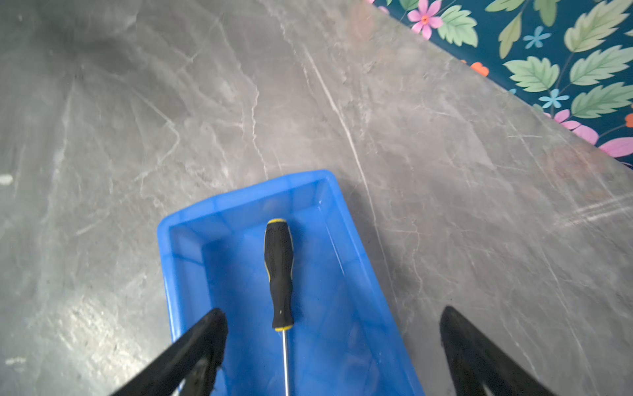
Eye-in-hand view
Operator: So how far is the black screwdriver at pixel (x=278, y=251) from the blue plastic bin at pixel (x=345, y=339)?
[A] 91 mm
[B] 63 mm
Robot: [A] 91 mm
